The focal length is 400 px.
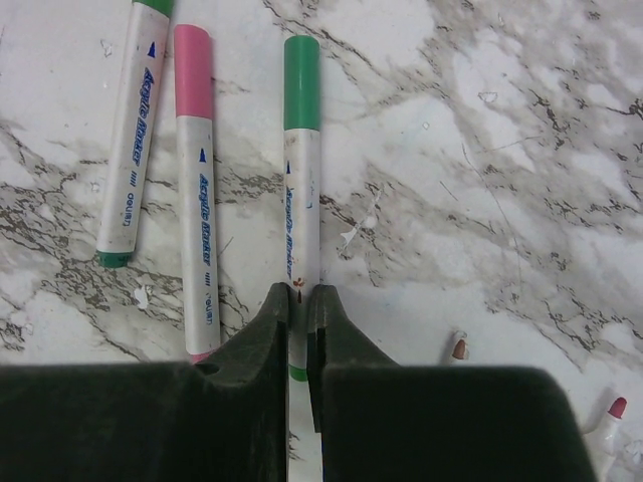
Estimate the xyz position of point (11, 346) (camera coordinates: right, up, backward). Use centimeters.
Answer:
(-12.9, -4.3, -16.2)

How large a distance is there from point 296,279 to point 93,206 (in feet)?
0.279

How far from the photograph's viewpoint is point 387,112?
0.470 feet

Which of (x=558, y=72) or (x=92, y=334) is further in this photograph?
(x=92, y=334)

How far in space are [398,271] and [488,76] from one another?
0.077 meters

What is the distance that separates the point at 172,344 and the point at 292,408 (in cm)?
8.5

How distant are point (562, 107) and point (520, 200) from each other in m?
0.035

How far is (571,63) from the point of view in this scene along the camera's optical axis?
0.139 m

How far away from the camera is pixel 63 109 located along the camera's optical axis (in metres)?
0.147

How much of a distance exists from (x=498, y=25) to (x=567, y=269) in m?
0.093

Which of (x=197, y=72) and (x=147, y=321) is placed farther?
(x=147, y=321)

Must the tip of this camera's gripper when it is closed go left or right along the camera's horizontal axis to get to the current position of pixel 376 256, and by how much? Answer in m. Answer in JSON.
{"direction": "right", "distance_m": 0.027}

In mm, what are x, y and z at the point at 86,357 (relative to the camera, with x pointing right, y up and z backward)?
(-98, -48, -162)

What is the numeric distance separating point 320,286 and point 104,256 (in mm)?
79

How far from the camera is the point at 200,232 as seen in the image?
0.467 feet

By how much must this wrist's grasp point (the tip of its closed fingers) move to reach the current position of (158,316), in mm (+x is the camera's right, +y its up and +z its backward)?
(-59, -11, -9)

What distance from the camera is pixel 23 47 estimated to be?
145 mm

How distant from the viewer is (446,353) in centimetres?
15.6

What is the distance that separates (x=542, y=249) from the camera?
0.486 feet

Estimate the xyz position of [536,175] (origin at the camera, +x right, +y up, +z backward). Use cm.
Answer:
(7.8, 2.5, -14.4)

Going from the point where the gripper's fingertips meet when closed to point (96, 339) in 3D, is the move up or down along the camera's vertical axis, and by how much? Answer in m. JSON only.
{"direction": "down", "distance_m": 0.021}

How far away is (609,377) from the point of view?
6.08 inches

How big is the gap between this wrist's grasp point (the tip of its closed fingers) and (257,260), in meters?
0.022

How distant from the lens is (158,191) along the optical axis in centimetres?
15.0
